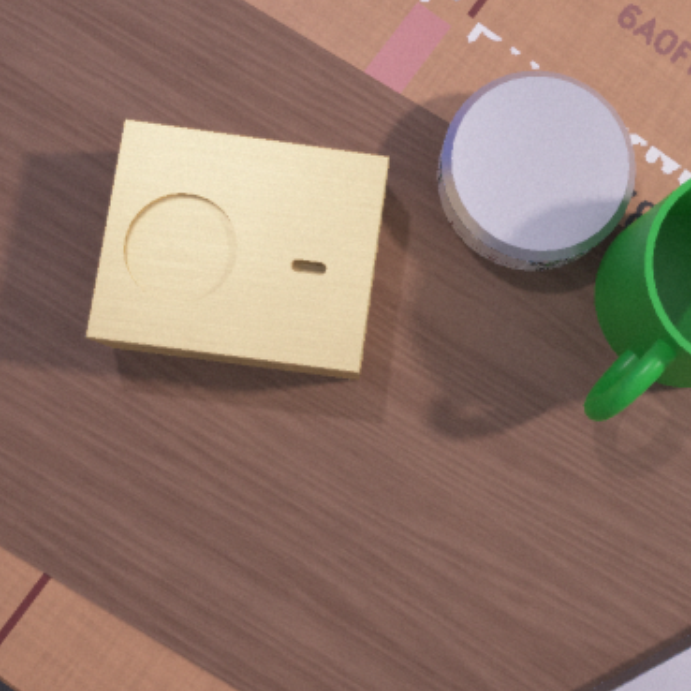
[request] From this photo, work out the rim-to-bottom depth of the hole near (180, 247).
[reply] Around 0.4 cm
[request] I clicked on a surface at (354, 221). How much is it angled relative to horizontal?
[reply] Around 0 deg
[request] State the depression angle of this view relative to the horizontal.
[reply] Around 85 deg
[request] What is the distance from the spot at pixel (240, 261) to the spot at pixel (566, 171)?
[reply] Around 14.3 cm
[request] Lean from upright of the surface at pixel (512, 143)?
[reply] Around 90 deg
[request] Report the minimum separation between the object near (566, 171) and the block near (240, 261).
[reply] Around 2.3 cm
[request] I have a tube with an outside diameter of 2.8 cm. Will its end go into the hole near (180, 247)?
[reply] Yes
